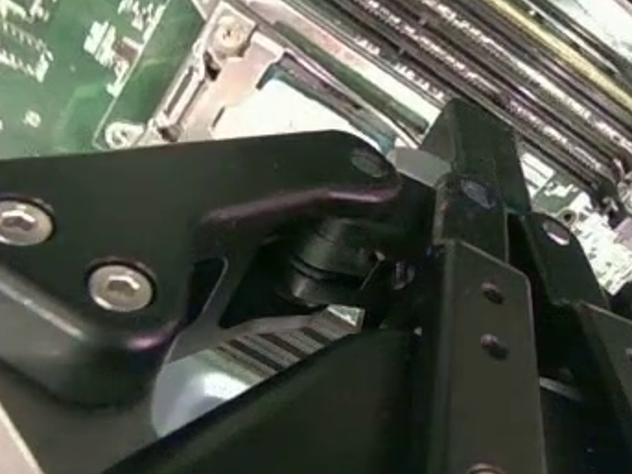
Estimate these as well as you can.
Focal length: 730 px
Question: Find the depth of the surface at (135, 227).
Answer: 8.4cm

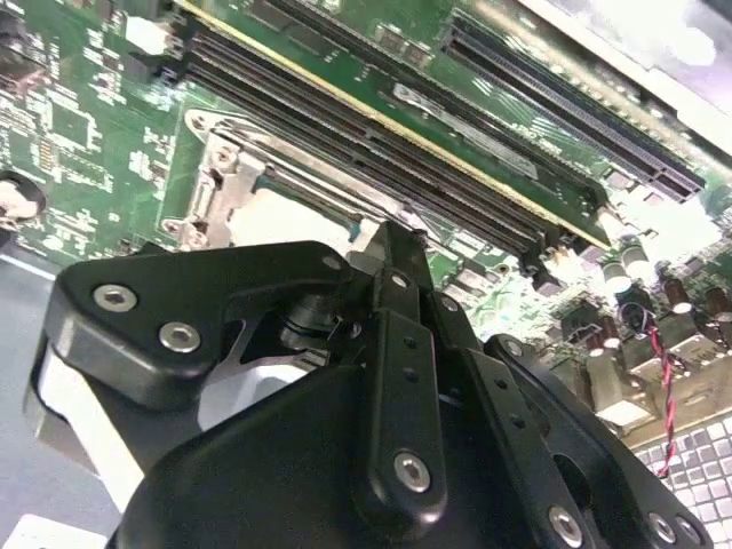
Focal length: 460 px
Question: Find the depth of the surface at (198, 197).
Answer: 17.7cm

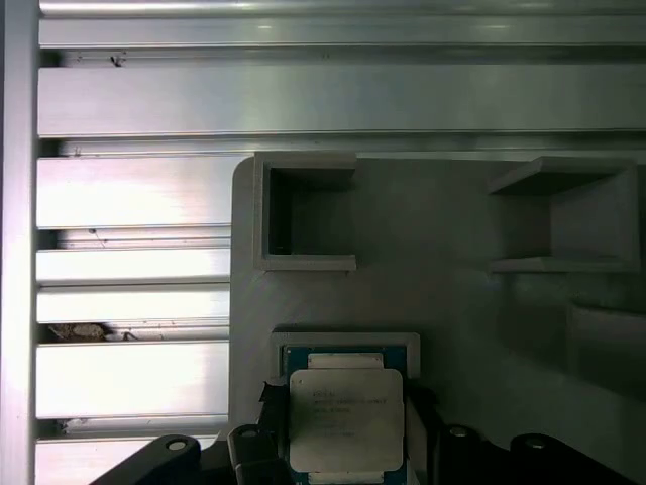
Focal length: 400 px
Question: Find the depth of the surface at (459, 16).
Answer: 17.9cm

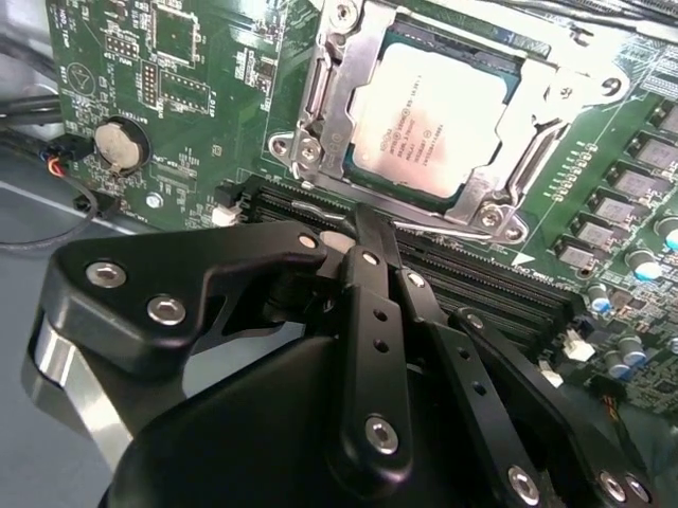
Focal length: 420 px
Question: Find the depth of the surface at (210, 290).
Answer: 8.7cm

